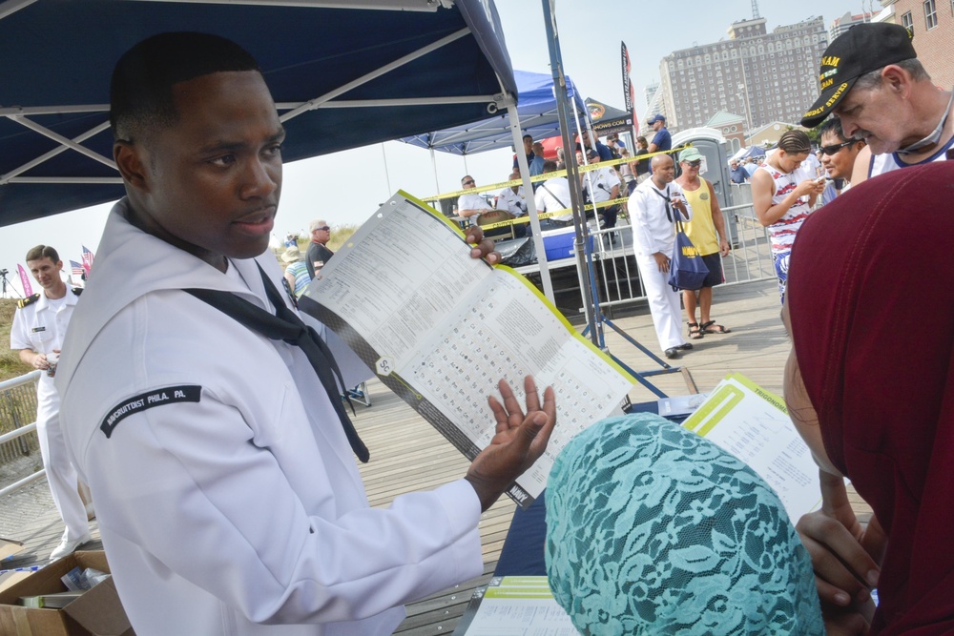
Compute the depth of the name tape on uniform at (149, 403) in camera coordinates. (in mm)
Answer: About 917 mm.
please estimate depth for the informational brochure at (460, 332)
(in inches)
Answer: It's about 47.9 in away.
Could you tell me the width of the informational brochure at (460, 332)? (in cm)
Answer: About 24.0 cm.
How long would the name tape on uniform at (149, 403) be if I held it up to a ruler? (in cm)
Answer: That's around 11.7 cm.
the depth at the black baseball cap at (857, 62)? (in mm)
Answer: About 1645 mm from the camera.
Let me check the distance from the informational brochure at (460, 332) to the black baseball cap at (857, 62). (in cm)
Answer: Close to 101.6 cm.
